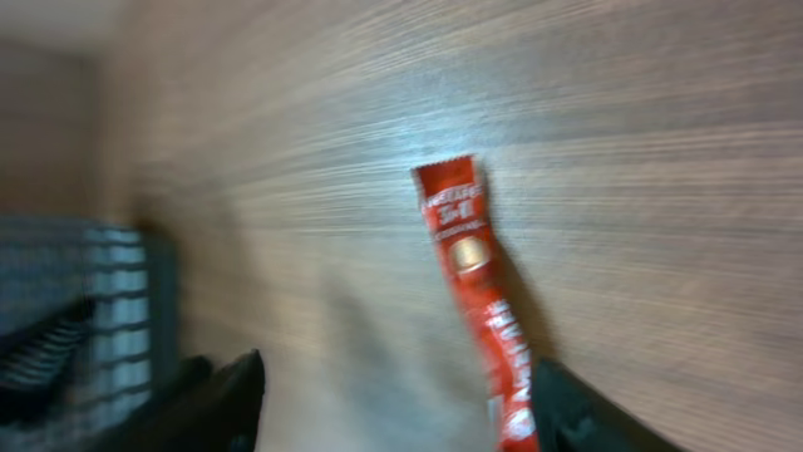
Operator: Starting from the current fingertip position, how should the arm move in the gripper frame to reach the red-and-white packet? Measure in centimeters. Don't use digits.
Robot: Right by three centimetres, up by zero centimetres and forward by twelve centimetres
